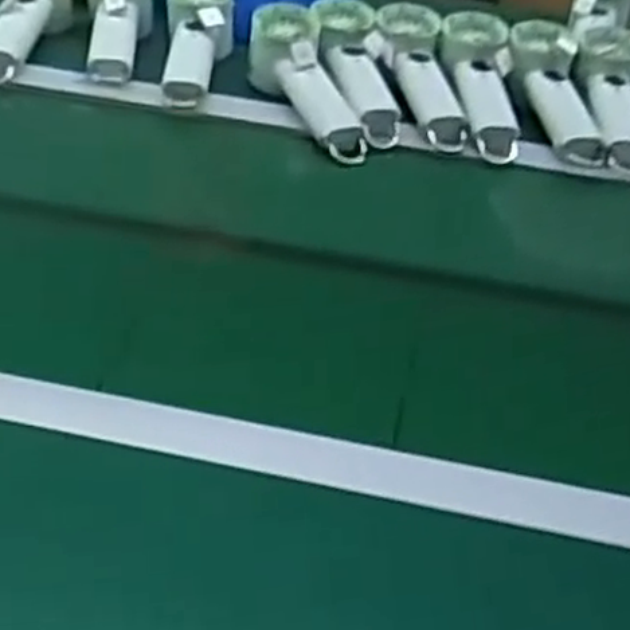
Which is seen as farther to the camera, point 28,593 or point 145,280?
point 145,280

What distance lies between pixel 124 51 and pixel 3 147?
28.4cm

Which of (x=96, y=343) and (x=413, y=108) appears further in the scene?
(x=96, y=343)

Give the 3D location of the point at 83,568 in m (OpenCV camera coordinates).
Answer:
(-0.128, 0.140, 0.541)

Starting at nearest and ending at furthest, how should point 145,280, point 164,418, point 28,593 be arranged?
1. point 28,593
2. point 164,418
3. point 145,280

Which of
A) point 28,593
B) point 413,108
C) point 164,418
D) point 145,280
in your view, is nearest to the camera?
point 28,593

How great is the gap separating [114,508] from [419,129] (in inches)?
20.51

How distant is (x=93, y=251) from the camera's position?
1.262 m

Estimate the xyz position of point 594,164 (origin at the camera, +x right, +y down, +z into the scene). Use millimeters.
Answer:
(248, -131, 918)

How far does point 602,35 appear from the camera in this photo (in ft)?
3.384

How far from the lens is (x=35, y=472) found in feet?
1.822

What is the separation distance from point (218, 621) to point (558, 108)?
2.029 ft

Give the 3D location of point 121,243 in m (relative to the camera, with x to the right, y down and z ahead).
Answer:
(-0.238, -0.085, 1.253)

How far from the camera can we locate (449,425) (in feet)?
5.373

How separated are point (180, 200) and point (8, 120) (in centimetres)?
21.9

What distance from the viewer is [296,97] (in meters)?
0.957

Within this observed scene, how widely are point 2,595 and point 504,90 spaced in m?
0.670

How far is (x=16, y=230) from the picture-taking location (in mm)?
1266

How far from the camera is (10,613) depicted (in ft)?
1.738

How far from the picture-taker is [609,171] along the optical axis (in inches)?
36.15

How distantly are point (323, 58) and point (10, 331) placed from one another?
0.570 metres

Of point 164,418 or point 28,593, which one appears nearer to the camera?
point 28,593

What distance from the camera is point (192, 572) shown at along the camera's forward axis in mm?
533
